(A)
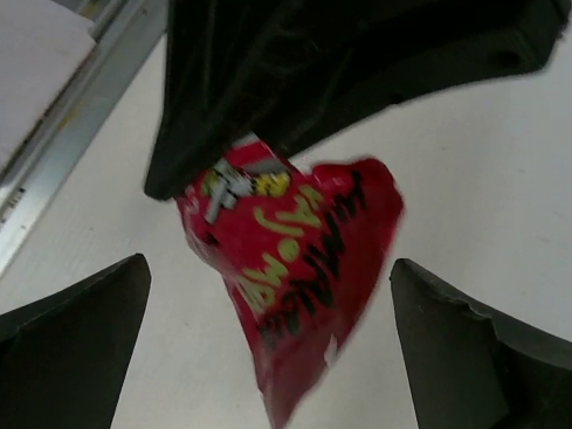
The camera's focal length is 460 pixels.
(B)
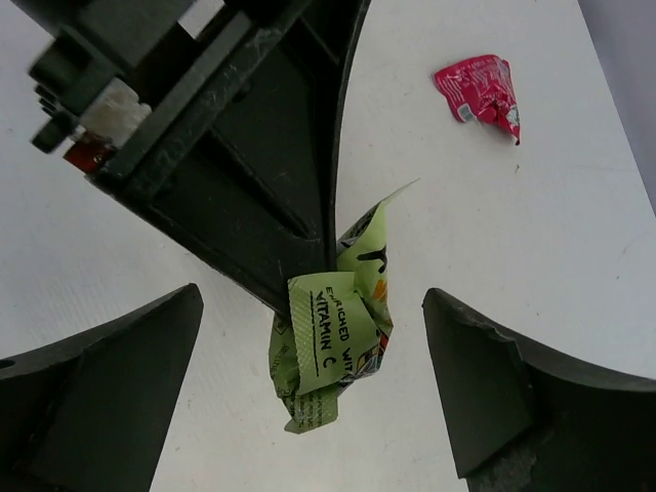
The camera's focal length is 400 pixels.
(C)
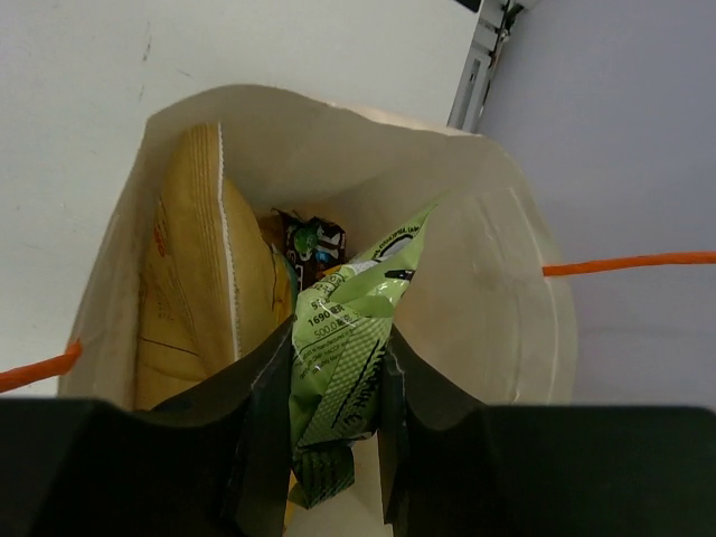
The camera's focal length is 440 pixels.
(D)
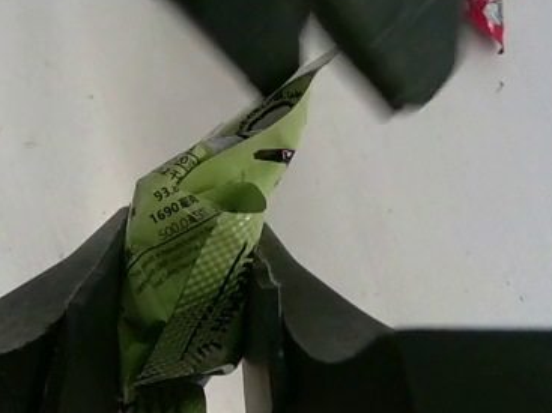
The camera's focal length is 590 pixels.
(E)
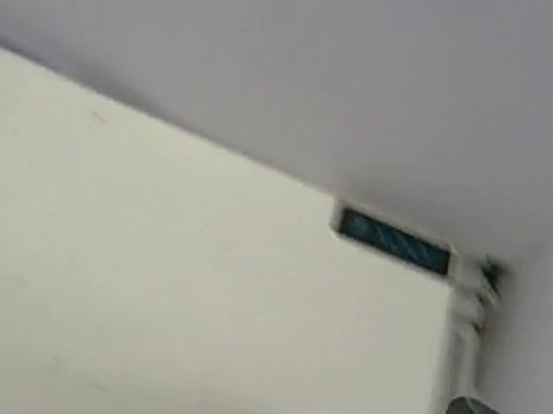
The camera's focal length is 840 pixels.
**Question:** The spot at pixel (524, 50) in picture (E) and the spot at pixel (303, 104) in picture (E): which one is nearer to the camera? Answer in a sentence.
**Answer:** In the comparison between the spot at pixel (524, 50) in picture (E) and the spot at pixel (303, 104) in picture (E), the closer to the camera is the spot at pixel (524, 50) in picture (E).

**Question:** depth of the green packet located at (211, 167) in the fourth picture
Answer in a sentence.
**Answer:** Measured from the camera, the green packet located at (211, 167) in the fourth picture is 122 millimetres away.

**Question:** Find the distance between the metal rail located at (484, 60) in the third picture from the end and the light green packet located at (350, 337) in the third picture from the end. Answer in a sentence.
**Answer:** The actual distance between the metal rail located at (484, 60) in the third picture from the end and the light green packet located at (350, 337) in the third picture from the end is close to 485 millimetres.

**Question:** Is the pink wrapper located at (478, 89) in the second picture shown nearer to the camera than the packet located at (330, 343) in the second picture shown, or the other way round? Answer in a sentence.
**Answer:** Weighing the packet located at (330, 343) in the second picture shown against the pink wrapper located at (478, 89) in the second picture shown for camera distance, the nearer is the packet.

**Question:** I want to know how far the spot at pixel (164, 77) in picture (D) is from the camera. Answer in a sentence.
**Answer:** The spot at pixel (164, 77) in picture (D) appears at a camera distance of 353 millimetres.

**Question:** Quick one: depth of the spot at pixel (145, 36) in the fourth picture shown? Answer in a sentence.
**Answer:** The estimated depth of the spot at pixel (145, 36) in the fourth picture shown from the camera is 350 millimetres.

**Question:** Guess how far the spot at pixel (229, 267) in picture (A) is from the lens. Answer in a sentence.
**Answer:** From where the picture was taken, the spot at pixel (229, 267) in picture (A) is about 137 millimetres away.

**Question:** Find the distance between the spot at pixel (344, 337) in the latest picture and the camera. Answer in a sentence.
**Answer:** From the lens, the spot at pixel (344, 337) in the latest picture is about 648 millimetres away.

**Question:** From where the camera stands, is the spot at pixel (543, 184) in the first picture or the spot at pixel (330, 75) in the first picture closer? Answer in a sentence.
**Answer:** Of the spot at pixel (543, 184) in the first picture and the spot at pixel (330, 75) in the first picture, the camera is closer to the spot at pixel (330, 75) in the first picture.

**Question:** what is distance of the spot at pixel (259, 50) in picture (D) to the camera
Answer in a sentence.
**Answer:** In camera coordinates, the spot at pixel (259, 50) in picture (D) has a depth of 132 millimetres.

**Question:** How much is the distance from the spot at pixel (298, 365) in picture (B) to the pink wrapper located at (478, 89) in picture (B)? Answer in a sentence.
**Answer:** As the crow flies, the spot at pixel (298, 365) in picture (B) to the pink wrapper located at (478, 89) in picture (B) is 339 millimetres.

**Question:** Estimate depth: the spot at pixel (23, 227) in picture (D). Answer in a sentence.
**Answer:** The camera depth at the spot at pixel (23, 227) in picture (D) is 321 millimetres.

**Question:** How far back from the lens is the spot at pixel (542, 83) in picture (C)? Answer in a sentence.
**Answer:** The depth of the spot at pixel (542, 83) in picture (C) is 424 millimetres.

